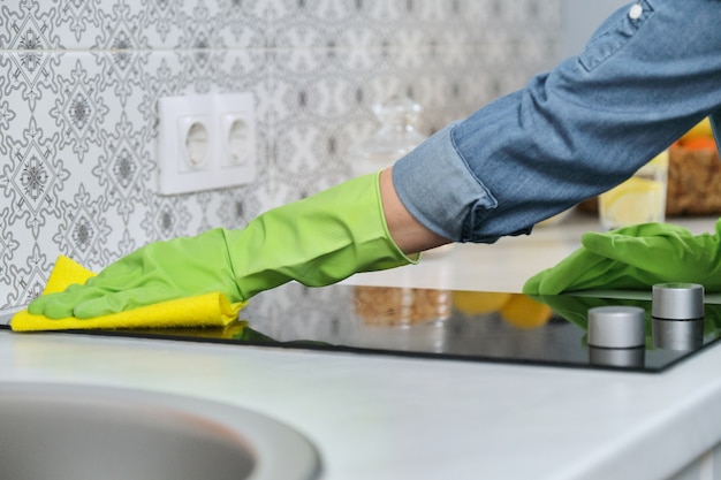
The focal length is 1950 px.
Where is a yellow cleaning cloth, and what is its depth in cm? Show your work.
Pixel: (130, 319)
Opposite edges: (17, 312), (236, 314)
Apparent span = √((236 − 17)² + (314 − 312)²) = 219 px
Real span ≈ 17.2 cm
Depth = focal length × real span / apparent span = 1950 × 17.2 / 219 = 153.2 cm
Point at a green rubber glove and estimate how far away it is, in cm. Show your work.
Pixel: (247, 257)
Opposite edges: (29, 309), (385, 222)
Apparent span = √((385 − 29)² + (309 − 222)²) = 366 px
Real span ≈ 29.1 cm
Depth = focal length × real span / apparent span = 1950 × 29.1 / 366 = 155.0 cm
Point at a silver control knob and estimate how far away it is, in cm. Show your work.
Pixel: (616, 327)
Opposite edges: (589, 327), (645, 327)
Apparent span = 645 − 589 = 56 px
Real span ≈ 4.1 cm
Depth = focal length × real span / apparent span = 1950 × 4.1 / 56 = 142.8 cm
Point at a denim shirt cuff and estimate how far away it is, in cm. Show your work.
Pixel: (441, 188)
Opposite edges: (417, 147), (475, 241)
Apparent span = √((475 − 417)² + (241 − 147)²) = 110 px
Real span ≈ 8.2 cm
Depth = focal length × real span / apparent span = 1950 × 8.2 / 110 = 145.4 cm
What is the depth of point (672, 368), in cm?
134.9
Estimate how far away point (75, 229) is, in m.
1.78
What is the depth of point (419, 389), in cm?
131.5
